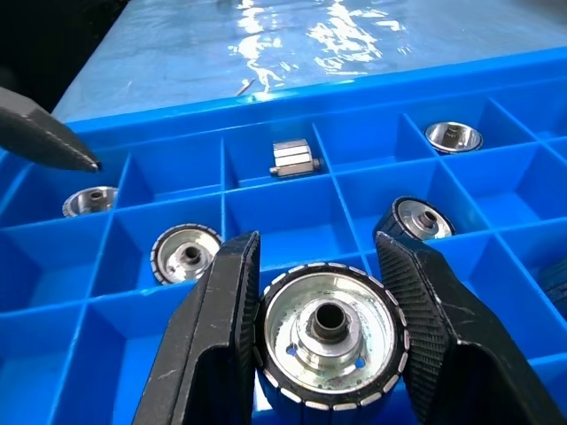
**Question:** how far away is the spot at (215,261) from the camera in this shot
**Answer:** 79 millimetres

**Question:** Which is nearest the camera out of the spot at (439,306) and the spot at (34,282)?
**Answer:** The spot at (439,306)

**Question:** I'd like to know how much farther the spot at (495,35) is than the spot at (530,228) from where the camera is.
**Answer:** 223 millimetres

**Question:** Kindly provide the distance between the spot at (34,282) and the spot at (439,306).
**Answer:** 194 millimetres

